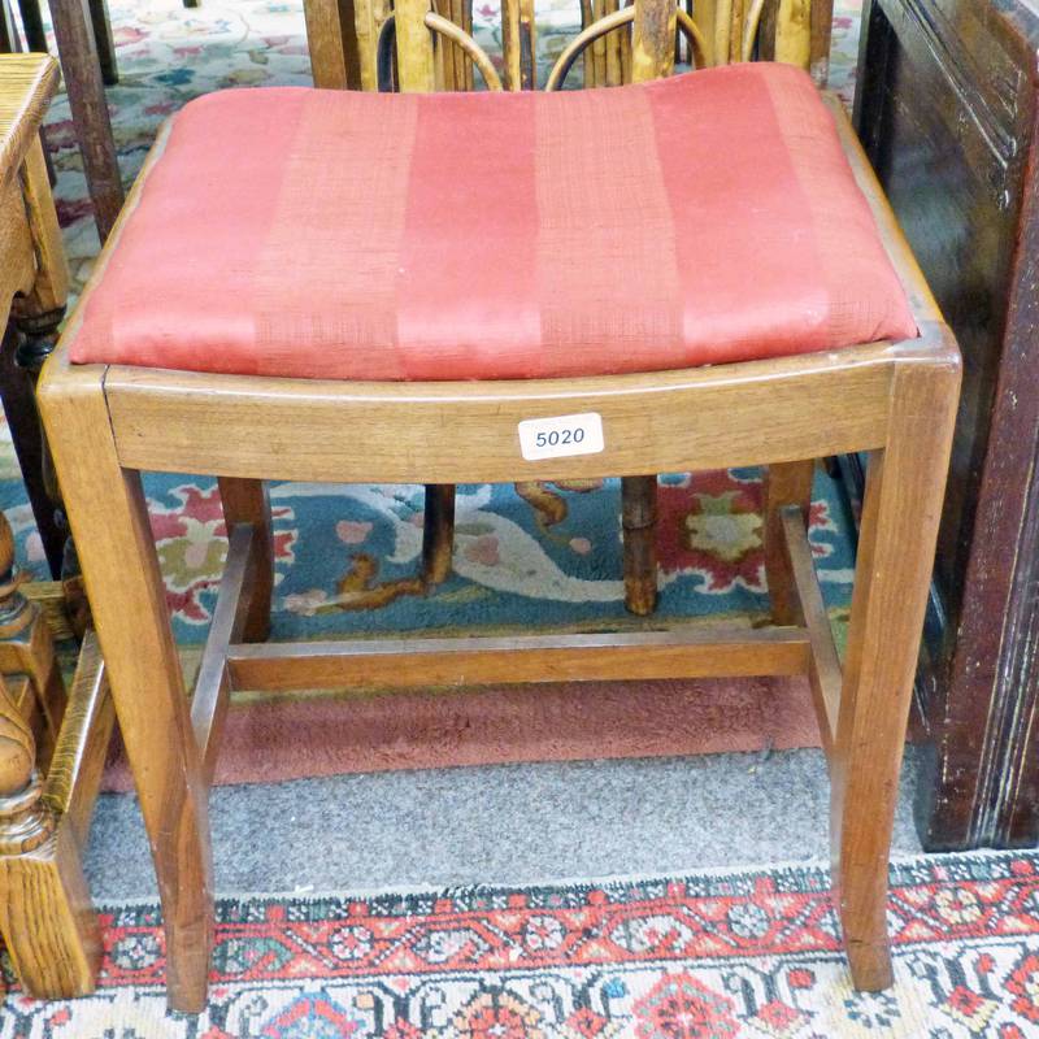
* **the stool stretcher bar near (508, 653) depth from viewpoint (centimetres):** 134.6
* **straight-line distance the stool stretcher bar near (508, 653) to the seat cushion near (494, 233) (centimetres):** 33.3
